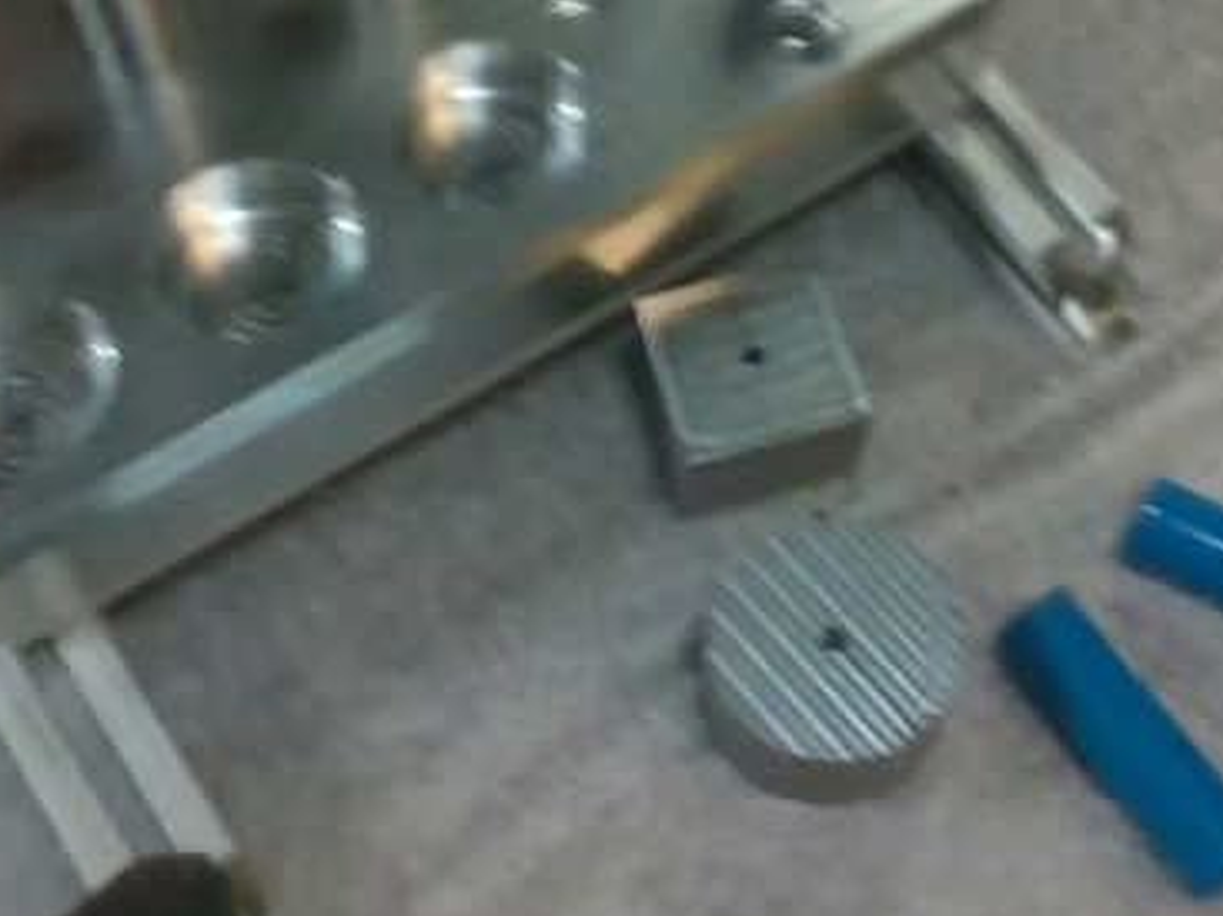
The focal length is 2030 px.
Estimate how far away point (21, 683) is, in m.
0.380
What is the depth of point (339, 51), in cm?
41.1
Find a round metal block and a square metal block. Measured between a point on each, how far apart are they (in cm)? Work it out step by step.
Round metal block: pixel (833, 626), depth ≈ 38.7 cm
Square metal block: pixel (760, 399), depth ≈ 40.9 cm
Difference in the image plane ≈ 4.5 cm
Depth difference = 40.9 - 38.7 = 2.2 cm
Distance = sqrt(difference in the image plane^2 + depth difference^2) = sqrt(4.5^2 + 2.2^2) = 5.0 cm
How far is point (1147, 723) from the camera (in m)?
0.394
